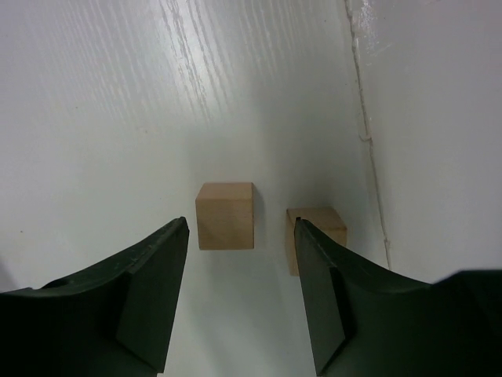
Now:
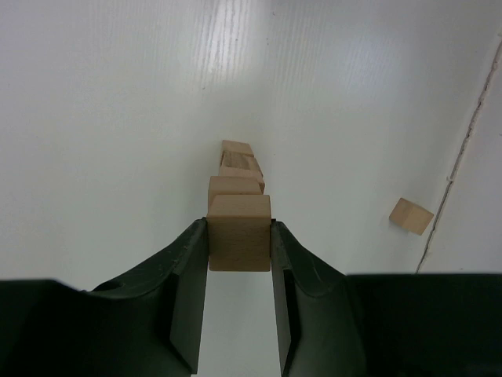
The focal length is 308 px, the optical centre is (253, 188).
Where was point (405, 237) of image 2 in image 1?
hidden
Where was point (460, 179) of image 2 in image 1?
[386, 128]
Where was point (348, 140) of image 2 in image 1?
[121, 156]
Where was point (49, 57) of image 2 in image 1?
out of view
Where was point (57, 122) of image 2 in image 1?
out of view
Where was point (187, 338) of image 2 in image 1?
on the gripper
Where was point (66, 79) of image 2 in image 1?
out of view
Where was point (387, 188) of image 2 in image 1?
hidden
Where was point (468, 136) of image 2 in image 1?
[353, 35]
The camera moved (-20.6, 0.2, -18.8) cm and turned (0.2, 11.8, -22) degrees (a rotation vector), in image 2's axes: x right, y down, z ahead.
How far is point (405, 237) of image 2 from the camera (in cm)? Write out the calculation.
In image 1: hidden, so can't triangulate
Depth: about 39.3 cm
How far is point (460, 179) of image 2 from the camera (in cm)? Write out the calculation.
In image 1: (386, 128)
Lens distortion: small
Without the rotation = (386, 128) rotated by (-0.2, -11.8, 22) degrees = (329, 172)
Shift in x = 329 - 460 = -131 px
Pixels from centre = 329 - 253 = 76 px
Depth = (focal length * move right - pixels from centre * move ahead) / shift = (308 * (-20.6) - 76 * (-18.8)) / (-131) = (-6344.8 - (-1428.8)) / (-131) = -4916 / (-131) = 37.5 cm
